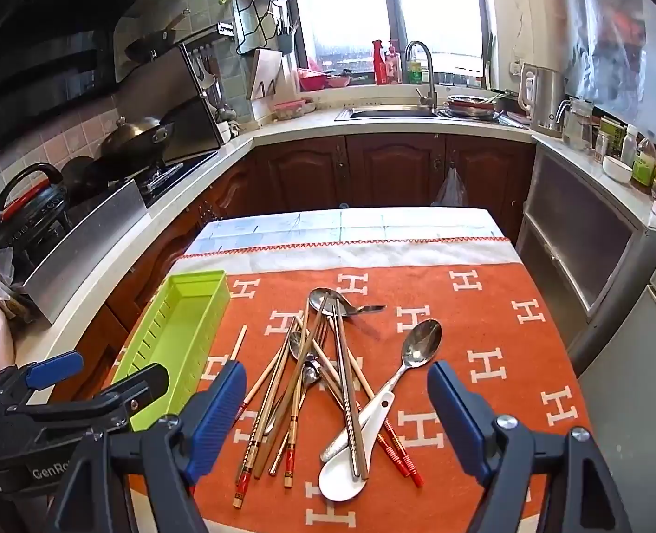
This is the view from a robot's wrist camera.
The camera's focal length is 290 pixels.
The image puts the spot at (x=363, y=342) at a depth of three hundred thirty-nine millimetres.
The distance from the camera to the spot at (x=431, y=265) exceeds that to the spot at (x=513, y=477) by three hundred eighty-nine millimetres.
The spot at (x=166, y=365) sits three hundred forty millimetres from the camera.
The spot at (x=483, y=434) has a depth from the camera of sixty-four millimetres.
